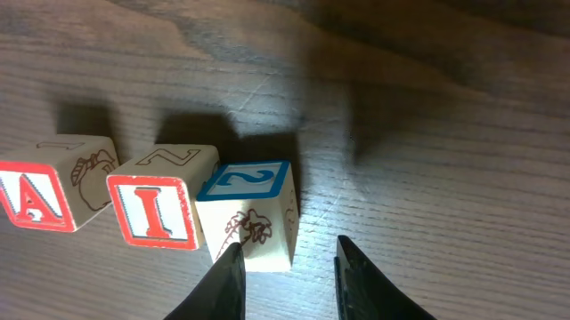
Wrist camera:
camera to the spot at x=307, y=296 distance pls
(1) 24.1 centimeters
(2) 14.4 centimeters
(2) 14.4 centimeters
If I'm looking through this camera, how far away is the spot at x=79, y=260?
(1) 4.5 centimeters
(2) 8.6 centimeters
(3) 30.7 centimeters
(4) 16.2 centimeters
(4) 16.2 centimeters
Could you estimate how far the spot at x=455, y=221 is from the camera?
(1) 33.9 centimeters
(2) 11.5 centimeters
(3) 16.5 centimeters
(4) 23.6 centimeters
(2) 11.5 centimeters
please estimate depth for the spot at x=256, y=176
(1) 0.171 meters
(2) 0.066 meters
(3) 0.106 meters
(3) 0.106 meters
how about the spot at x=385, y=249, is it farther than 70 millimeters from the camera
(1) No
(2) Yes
(2) Yes
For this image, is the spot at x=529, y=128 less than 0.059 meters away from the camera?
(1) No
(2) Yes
(1) No
